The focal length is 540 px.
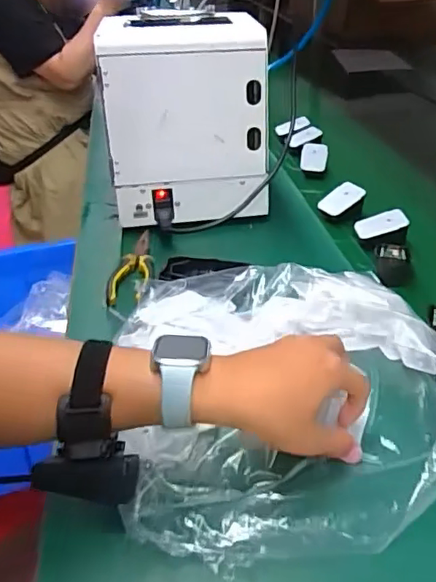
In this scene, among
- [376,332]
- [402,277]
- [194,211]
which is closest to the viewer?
[376,332]

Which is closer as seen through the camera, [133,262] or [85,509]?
[85,509]

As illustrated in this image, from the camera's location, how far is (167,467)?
1.541ft

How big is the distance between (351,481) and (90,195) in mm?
625

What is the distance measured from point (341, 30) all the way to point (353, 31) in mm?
58

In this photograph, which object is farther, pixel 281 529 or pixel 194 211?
pixel 194 211

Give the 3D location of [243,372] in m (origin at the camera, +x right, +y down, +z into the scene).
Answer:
(0.021, 0.054, 0.418)

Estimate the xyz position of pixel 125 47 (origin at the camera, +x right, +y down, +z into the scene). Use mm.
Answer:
(-113, -300, 627)

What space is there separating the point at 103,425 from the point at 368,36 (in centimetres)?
210.6

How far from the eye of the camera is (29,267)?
3.173 feet

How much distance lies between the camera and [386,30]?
1969 millimetres

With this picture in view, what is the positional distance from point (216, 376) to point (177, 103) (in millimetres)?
405

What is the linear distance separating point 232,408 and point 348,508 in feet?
0.409

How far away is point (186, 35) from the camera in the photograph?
0.644 meters

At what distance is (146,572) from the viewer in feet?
1.374

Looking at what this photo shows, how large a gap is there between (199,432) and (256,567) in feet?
0.367

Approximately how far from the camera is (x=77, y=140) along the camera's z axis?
4.855 feet

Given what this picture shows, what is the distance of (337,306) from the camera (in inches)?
23.02

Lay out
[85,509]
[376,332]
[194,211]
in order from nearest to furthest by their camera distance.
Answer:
[85,509] → [376,332] → [194,211]

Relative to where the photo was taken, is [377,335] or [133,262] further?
[133,262]

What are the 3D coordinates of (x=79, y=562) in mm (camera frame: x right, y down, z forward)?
(-93, 179, 426)

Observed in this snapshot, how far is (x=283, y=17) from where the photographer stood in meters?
2.281

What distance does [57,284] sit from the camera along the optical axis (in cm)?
89.1
